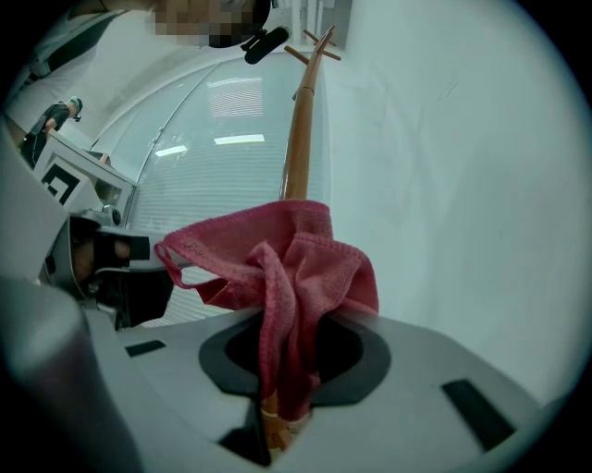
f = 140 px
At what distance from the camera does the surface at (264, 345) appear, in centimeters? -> Approximately 7.5 cm
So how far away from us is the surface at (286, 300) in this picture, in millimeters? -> Approximately 83 mm
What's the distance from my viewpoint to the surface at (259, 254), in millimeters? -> Approximately 94 mm
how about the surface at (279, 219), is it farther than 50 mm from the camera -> Yes
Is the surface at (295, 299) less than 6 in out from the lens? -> Yes
